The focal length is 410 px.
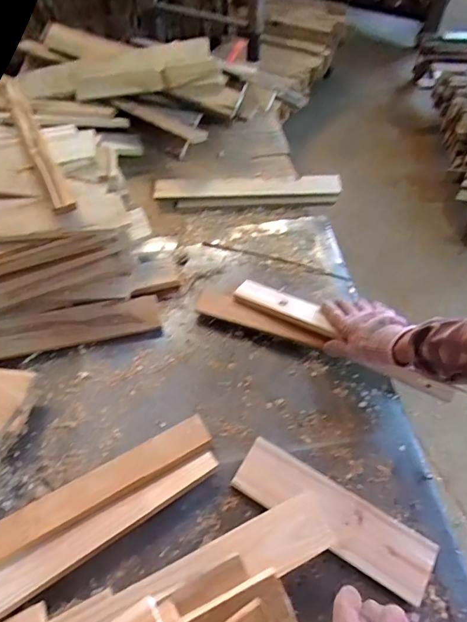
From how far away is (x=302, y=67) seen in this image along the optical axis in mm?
2111

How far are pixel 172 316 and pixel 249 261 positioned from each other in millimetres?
196

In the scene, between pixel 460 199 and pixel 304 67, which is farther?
pixel 304 67

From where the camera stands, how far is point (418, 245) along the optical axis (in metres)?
1.658

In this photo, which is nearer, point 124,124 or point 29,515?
point 29,515

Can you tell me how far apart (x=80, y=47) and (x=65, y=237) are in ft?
2.046

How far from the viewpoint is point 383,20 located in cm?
235.3

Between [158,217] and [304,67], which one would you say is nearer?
[158,217]

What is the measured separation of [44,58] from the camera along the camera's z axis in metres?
1.044

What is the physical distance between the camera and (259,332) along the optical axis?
751 mm

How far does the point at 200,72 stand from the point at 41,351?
0.699 metres

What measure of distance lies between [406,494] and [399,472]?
1.24 inches

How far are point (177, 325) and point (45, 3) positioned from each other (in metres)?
2.108

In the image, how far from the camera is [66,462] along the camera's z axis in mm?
623

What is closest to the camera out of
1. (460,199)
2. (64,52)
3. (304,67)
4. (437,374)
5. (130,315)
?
(437,374)

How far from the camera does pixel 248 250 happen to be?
85.0 cm

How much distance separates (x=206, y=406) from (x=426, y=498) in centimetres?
35.2

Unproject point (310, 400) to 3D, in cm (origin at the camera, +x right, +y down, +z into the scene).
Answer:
(12.6, 14.7, 67.4)

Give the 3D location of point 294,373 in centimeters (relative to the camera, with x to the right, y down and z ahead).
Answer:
(10.5, 10.8, 70.9)

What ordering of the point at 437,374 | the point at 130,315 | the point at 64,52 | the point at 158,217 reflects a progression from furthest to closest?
the point at 64,52 → the point at 158,217 → the point at 130,315 → the point at 437,374

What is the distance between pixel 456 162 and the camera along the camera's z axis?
5.274 ft

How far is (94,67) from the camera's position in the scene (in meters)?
1.001

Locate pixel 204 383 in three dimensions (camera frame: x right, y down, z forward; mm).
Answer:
(-49, 122, 692)
